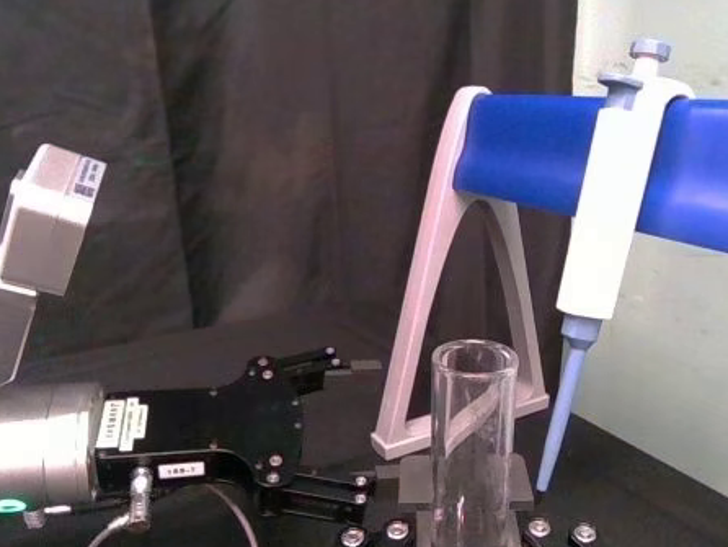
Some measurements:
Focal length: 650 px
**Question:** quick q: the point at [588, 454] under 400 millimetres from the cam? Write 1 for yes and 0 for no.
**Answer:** 0

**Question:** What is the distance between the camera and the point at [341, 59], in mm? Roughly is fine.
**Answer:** 749

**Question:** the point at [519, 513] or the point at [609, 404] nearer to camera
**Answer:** point at [519, 513]

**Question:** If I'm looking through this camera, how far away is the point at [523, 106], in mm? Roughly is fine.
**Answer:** 407

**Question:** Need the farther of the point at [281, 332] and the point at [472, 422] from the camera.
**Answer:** point at [281, 332]

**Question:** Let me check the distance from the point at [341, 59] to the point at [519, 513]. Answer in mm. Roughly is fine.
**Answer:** 680

